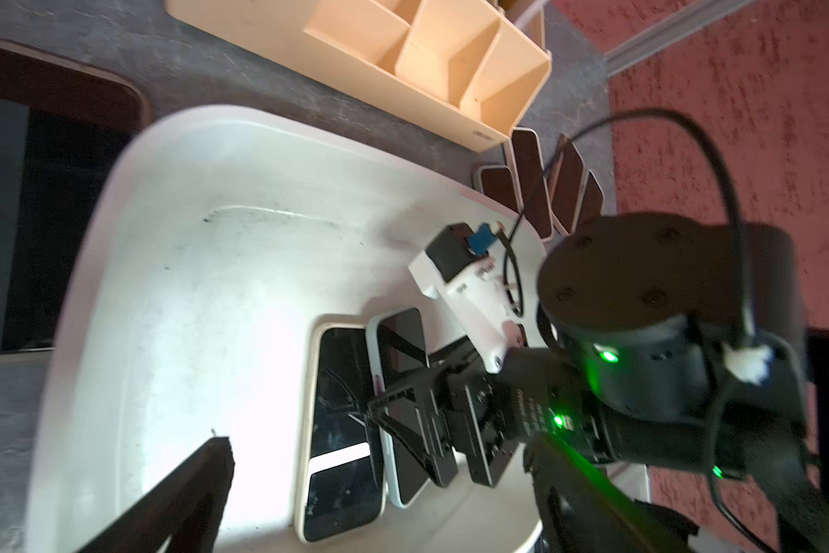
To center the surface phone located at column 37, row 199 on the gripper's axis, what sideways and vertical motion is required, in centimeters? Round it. 18 centimeters to the left / 5 centimeters up
